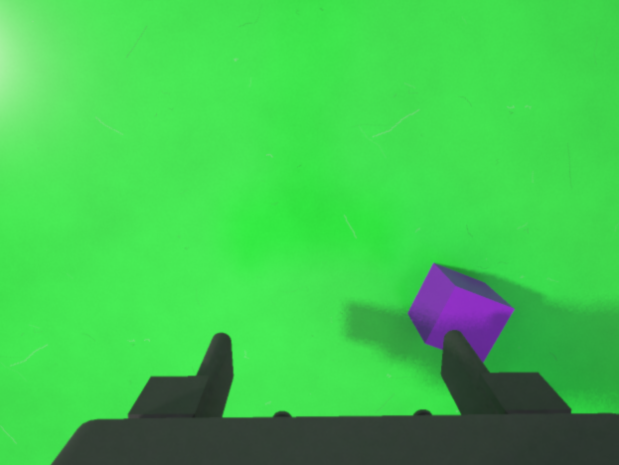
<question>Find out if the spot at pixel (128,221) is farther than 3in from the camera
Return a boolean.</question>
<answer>true</answer>
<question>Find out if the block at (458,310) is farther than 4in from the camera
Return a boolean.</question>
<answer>true</answer>
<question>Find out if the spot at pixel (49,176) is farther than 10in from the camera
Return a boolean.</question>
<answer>false</answer>
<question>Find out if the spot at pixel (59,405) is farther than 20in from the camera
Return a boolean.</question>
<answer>false</answer>
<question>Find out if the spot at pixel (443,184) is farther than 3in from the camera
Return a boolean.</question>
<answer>true</answer>
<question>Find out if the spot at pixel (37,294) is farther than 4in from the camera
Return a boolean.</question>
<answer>true</answer>
